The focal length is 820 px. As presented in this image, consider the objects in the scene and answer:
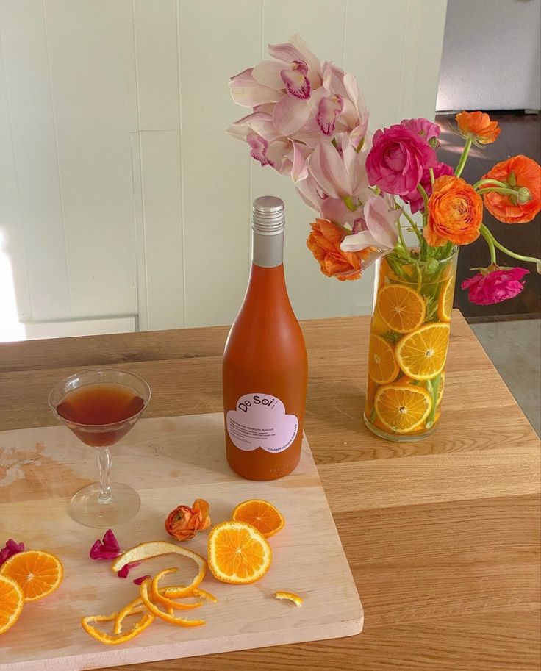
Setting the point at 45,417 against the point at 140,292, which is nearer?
the point at 45,417

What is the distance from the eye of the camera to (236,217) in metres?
2.26

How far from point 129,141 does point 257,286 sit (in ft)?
4.19

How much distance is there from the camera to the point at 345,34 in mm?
2059

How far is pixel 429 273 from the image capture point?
1.03 metres

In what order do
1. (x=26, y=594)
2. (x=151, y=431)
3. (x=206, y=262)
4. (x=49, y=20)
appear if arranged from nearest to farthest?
1. (x=26, y=594)
2. (x=151, y=431)
3. (x=49, y=20)
4. (x=206, y=262)

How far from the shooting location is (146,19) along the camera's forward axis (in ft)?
6.49

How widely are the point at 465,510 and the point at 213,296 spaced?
57.2 inches

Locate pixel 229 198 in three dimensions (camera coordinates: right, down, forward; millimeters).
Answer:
(-111, -373, 2236)

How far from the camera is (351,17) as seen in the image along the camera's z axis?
2.04 m

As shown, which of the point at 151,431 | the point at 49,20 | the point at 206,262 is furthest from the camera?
the point at 206,262

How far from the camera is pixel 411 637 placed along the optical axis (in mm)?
875

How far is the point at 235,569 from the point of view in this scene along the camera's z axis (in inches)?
35.9

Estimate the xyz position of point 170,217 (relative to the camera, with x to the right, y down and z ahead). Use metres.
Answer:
(-0.27, -0.32, 2.24)

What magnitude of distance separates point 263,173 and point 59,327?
735 mm

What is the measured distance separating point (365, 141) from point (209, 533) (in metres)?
0.49

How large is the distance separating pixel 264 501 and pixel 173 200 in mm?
1363

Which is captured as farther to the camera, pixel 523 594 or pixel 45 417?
pixel 45 417

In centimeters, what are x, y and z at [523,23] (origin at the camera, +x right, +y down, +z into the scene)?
(136, -167, 440)

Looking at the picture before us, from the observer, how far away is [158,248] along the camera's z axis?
2.28 metres

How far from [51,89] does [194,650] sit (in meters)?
1.57

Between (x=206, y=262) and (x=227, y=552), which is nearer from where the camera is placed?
(x=227, y=552)

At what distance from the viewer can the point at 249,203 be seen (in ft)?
7.38
